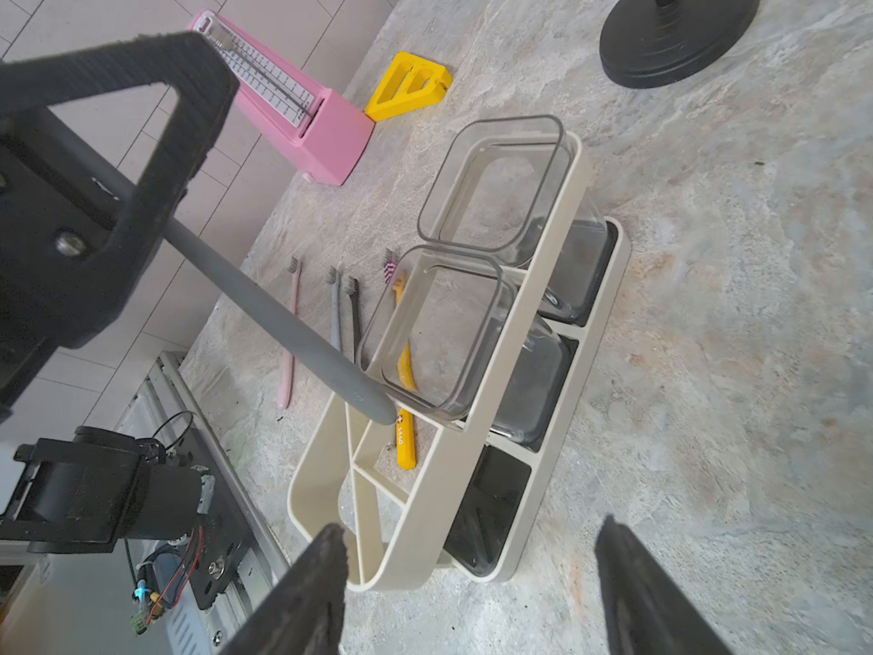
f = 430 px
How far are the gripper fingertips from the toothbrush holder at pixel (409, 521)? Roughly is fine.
10cm
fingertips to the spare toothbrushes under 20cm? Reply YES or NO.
NO
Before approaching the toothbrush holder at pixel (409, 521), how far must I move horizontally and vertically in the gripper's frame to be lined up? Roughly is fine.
left by 3cm, then down by 7cm
